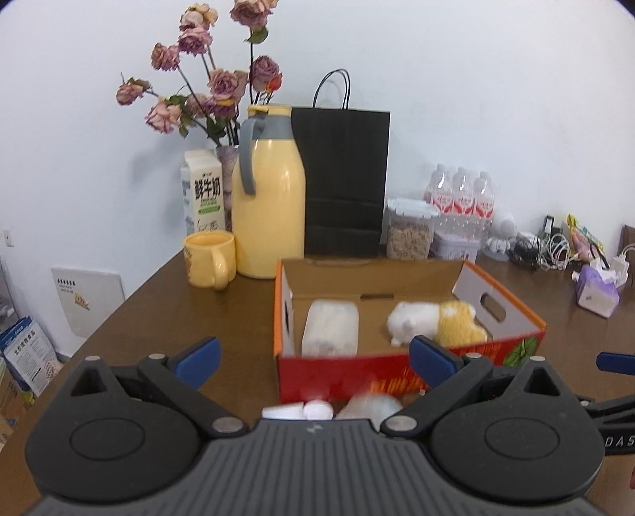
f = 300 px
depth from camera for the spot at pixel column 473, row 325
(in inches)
Its depth is about 12.8 inches.
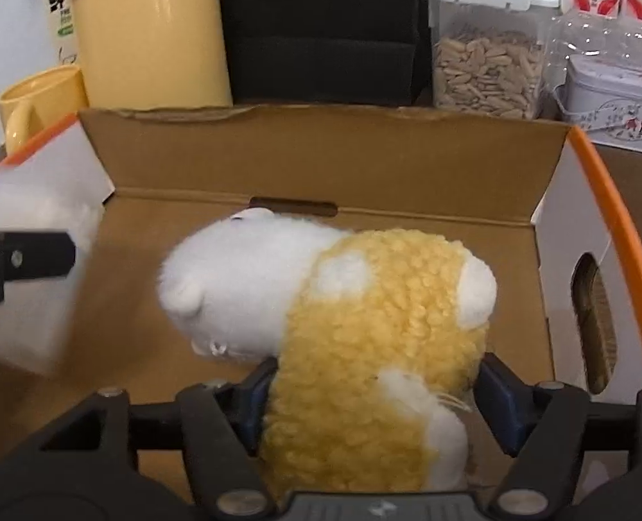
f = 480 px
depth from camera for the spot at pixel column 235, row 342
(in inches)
Its depth is about 5.8 inches.
